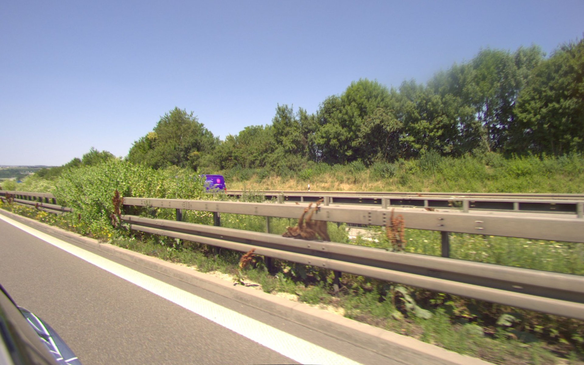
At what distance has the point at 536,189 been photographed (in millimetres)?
19866

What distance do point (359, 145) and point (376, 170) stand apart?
4299mm

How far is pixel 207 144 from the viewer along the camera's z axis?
6021 centimetres

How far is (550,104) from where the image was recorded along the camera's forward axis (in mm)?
20795

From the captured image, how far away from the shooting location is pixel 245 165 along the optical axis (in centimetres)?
4414

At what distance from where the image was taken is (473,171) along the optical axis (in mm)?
23476

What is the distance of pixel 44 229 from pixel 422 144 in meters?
28.6

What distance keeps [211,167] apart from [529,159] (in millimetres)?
40708

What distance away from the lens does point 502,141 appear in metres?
25.4

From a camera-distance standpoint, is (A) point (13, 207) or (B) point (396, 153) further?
(B) point (396, 153)

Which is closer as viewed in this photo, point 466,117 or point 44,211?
point 44,211

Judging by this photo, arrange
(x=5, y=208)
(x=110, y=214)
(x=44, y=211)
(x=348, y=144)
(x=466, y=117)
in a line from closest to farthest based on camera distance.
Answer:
(x=110, y=214)
(x=44, y=211)
(x=5, y=208)
(x=466, y=117)
(x=348, y=144)

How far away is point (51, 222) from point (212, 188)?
6612mm

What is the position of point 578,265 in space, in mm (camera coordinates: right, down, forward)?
(2738, 764, 2854)

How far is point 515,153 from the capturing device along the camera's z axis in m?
24.1

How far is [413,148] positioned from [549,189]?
34.8ft

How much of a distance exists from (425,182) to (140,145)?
63196 mm

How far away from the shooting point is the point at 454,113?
1029 inches

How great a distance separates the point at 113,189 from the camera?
7877mm

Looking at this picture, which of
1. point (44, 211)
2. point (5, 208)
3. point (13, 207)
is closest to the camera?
point (44, 211)

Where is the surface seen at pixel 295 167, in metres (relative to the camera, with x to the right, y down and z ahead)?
(0.92, -1.71, 36.95)

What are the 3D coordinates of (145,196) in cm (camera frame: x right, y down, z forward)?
(-377, 38, 807)

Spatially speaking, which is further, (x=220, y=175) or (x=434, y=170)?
(x=434, y=170)
